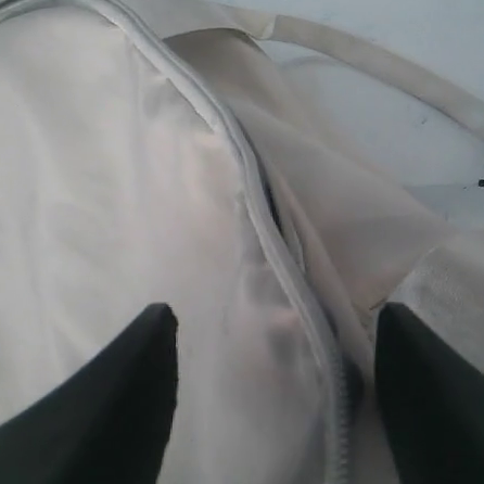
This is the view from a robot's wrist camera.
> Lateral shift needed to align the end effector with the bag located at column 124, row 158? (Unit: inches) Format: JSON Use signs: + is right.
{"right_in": -2.7}
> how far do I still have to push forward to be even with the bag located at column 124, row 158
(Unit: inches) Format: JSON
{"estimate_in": 5.5}
